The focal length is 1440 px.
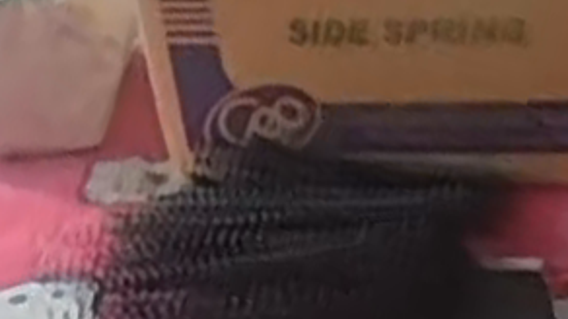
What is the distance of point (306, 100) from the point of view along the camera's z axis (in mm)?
776

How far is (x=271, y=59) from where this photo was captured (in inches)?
30.32

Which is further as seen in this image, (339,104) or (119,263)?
(339,104)

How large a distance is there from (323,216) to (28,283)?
0.163 metres

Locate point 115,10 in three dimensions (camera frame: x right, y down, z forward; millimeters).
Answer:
(-101, -90, 880)

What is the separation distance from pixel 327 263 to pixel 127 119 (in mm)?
278

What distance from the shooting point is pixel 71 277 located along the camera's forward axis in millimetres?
746

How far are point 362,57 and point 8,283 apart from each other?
0.704 feet

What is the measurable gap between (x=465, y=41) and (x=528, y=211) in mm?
92

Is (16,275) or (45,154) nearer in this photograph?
(16,275)

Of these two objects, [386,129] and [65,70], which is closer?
[386,129]

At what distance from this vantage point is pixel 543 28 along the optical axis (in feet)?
2.341

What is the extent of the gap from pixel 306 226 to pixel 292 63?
121mm

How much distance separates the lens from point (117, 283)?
688 millimetres

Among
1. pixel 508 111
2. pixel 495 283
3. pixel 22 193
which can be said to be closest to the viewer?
pixel 495 283

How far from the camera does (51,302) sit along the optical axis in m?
0.726

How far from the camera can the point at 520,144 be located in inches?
29.27

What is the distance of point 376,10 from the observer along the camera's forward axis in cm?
73.6

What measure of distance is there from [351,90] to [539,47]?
106 millimetres

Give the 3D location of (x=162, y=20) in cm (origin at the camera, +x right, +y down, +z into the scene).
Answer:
(-6.5, -7.5, 78.4)

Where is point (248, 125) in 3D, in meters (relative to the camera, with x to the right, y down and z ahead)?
(-0.020, -0.019, 0.797)

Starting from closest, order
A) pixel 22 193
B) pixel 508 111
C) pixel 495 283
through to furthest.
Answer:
pixel 495 283
pixel 508 111
pixel 22 193

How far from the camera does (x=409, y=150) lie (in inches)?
30.09
